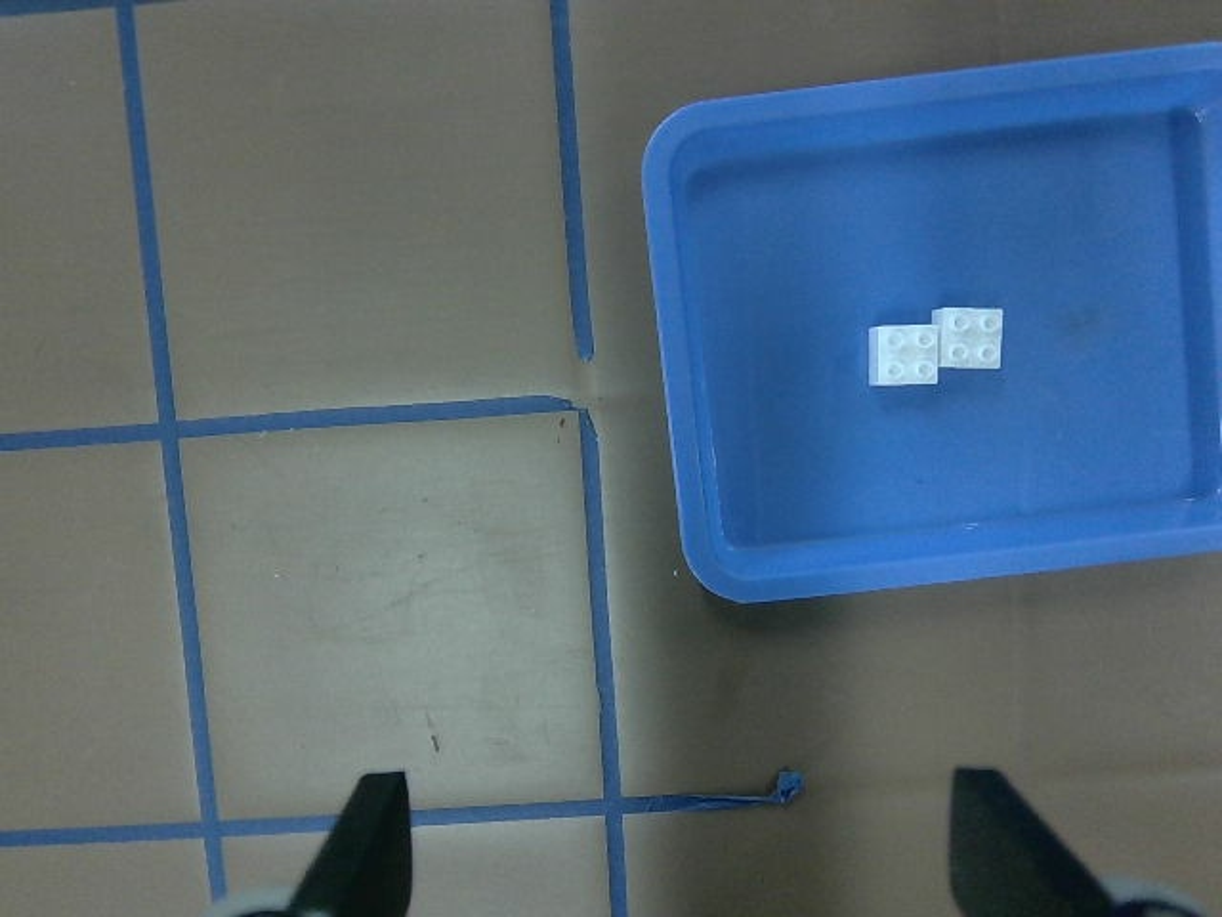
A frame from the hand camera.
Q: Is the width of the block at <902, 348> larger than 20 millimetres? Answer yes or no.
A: yes
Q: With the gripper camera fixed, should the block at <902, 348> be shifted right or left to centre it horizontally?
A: left
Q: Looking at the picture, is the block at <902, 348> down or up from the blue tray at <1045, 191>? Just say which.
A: down
